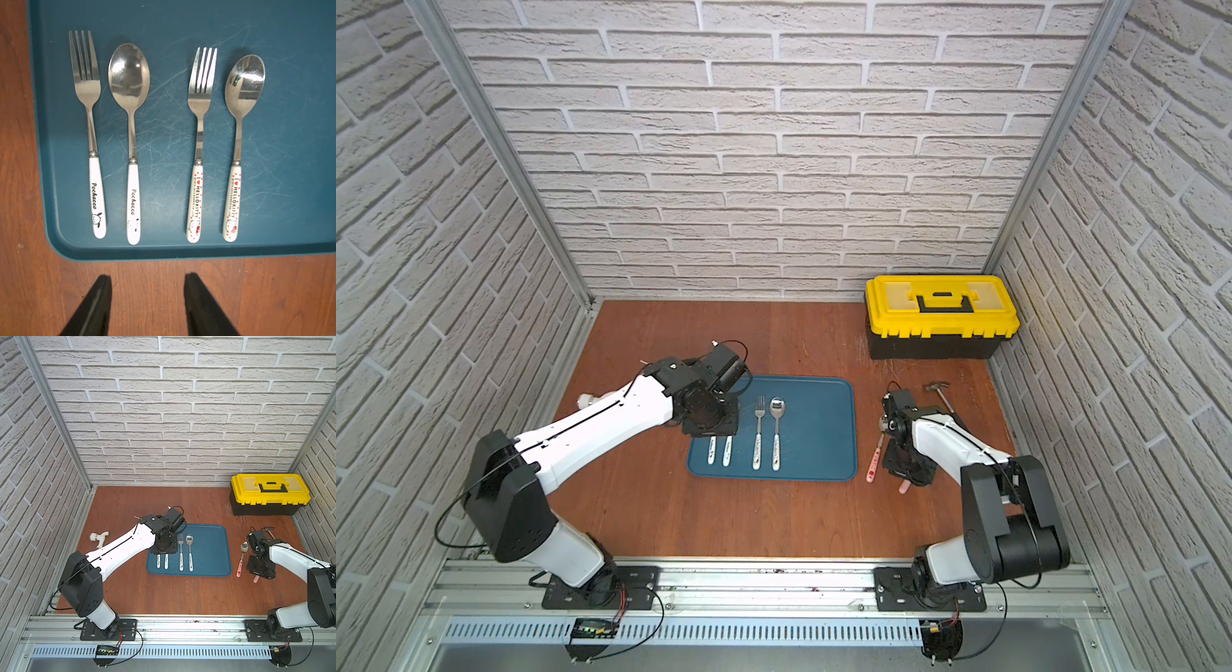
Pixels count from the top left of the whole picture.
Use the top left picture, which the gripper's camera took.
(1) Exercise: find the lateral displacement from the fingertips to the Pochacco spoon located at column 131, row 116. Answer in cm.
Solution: 1.9 centimetres left
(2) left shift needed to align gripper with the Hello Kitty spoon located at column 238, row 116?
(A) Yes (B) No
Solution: B
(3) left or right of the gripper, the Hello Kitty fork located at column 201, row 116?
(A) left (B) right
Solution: B
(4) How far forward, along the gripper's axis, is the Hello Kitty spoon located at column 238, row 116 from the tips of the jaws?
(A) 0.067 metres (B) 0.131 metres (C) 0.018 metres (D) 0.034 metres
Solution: B
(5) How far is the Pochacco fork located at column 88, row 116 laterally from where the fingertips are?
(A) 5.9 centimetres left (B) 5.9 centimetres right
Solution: A
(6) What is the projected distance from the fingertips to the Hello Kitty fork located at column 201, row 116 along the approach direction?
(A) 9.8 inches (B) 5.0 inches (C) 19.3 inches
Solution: B
